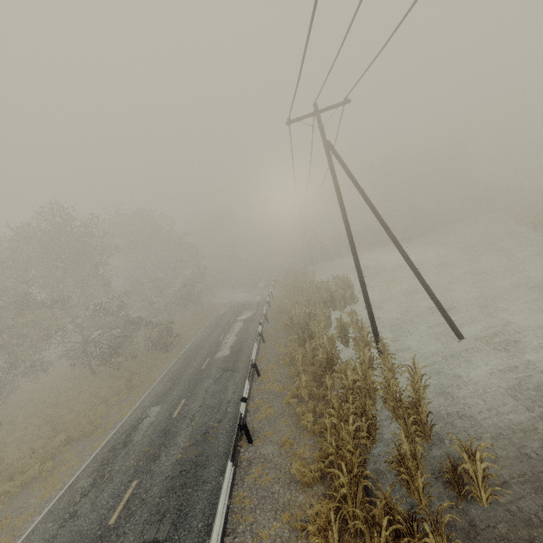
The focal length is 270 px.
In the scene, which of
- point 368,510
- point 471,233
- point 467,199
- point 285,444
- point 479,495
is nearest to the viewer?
point 479,495

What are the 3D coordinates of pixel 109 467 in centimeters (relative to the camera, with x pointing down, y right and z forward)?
(809, -669, 1123)

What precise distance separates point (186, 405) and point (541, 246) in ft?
98.0

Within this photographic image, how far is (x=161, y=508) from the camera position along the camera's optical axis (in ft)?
27.5

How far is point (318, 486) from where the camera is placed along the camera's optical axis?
7.77 meters

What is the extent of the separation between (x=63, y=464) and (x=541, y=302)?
2547cm

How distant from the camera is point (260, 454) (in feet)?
31.6

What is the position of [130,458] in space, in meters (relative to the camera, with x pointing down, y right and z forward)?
(7.80, -5.89, 11.31)

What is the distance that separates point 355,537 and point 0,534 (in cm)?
1272

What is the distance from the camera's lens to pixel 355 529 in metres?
6.43

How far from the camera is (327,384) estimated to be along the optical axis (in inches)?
461

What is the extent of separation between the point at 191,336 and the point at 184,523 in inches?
875

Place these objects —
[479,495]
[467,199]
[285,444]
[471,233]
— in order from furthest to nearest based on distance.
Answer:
[467,199]
[471,233]
[285,444]
[479,495]

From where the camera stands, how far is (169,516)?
8062 millimetres

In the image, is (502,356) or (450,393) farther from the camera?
(502,356)

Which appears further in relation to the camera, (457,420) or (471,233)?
(471,233)

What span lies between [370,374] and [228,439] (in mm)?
6070

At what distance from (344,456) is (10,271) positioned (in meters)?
25.9

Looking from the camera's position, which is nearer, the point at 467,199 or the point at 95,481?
the point at 95,481
